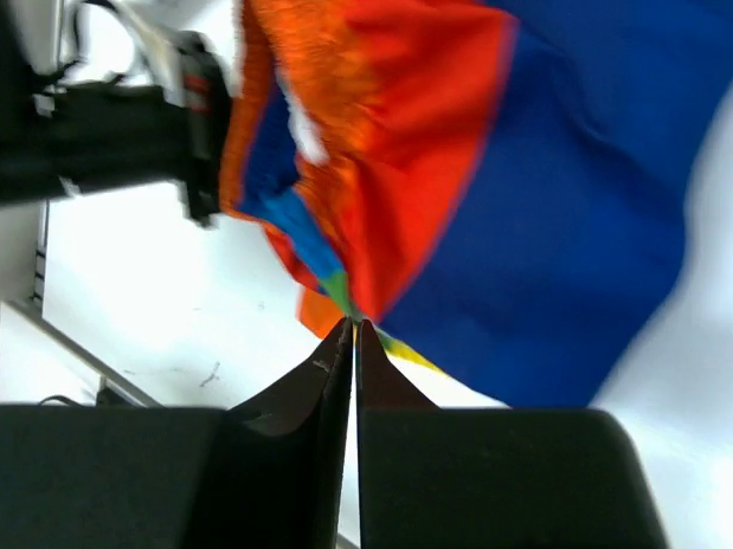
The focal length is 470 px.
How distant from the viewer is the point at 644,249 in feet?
0.79

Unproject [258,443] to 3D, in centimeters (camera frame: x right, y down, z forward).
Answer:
(-1.0, 1.5, 4.2)

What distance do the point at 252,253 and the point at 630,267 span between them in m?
0.28

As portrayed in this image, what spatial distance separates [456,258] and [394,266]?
3.9 cm

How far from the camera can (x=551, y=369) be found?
0.898 ft

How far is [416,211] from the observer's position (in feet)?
0.93

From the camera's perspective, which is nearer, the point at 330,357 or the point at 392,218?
the point at 330,357

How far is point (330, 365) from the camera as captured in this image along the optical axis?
0.10 m

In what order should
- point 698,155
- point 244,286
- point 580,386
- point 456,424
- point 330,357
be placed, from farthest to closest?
point 244,286 > point 580,386 > point 698,155 > point 330,357 > point 456,424

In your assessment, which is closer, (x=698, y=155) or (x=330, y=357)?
(x=330, y=357)

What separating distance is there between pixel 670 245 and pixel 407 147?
0.488 feet

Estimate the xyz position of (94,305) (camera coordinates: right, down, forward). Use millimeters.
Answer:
(-300, 35, 513)

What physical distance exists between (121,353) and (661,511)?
50.8 cm

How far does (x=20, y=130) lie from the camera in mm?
228

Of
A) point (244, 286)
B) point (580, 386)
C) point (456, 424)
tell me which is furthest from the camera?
point (244, 286)

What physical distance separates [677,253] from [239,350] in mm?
346

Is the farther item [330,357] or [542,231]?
[542,231]

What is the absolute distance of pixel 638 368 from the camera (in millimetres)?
283

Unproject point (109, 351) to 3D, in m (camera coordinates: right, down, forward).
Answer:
(-0.285, 0.086, 0.516)

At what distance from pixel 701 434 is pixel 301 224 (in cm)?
27.5

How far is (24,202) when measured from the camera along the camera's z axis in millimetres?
249

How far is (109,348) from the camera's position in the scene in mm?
515

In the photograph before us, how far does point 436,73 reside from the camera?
0.23 meters
